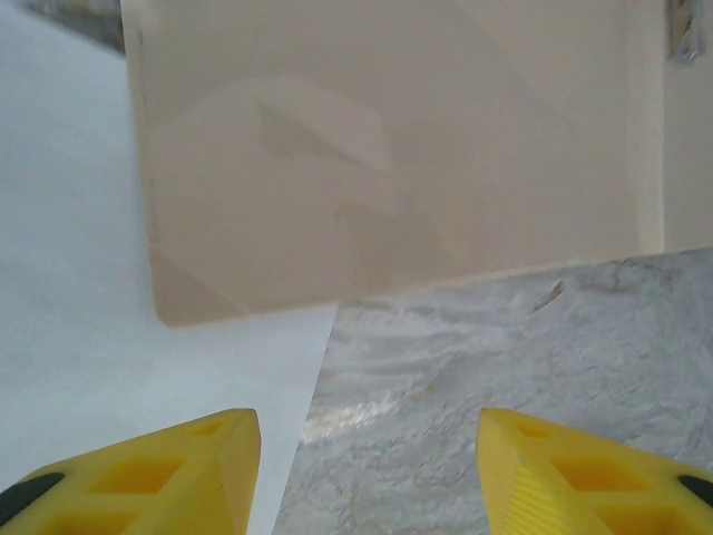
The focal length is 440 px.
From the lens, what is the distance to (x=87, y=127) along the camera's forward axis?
118mm

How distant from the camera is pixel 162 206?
0.128m

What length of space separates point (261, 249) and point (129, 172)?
44 mm

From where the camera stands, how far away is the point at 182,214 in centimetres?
13.1

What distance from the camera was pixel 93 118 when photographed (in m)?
0.119

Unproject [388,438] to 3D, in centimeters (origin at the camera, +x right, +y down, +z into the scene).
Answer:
(1.0, 6.7, 17.0)

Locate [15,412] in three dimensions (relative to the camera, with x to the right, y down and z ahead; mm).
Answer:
(-92, 38, 115)

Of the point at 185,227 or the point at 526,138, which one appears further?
the point at 526,138

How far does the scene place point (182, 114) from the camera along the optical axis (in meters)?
0.129

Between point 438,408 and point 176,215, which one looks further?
point 438,408

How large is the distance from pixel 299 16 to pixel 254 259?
82 millimetres

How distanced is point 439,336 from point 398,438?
0.143ft

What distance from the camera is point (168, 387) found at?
0.132m

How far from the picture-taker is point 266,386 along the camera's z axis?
0.480 feet

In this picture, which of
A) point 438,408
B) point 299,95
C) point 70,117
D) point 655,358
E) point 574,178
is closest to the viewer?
point 70,117

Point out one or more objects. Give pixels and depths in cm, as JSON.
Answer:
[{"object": "small metal clip", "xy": [682, 33], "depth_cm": 24.5}]

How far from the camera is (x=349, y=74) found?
0.153 metres

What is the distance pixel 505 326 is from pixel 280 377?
104 millimetres
